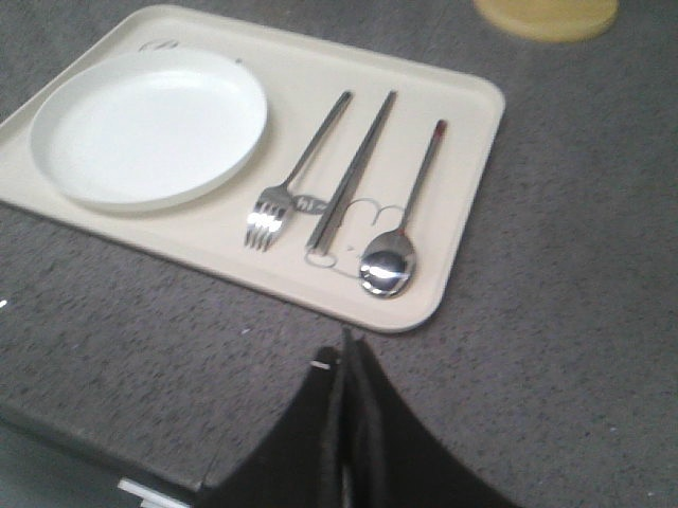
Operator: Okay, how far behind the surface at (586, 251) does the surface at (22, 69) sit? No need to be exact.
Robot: Roughly 13 cm.
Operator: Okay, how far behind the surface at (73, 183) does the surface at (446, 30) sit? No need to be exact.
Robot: Roughly 14 cm.
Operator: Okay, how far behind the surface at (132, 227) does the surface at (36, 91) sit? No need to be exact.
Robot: Roughly 10 cm.
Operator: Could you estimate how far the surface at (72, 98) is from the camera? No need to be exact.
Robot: Roughly 45 cm.
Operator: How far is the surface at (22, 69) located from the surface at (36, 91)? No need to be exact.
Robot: Roughly 4 cm.
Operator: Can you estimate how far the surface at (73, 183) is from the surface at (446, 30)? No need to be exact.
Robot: Roughly 38 cm.
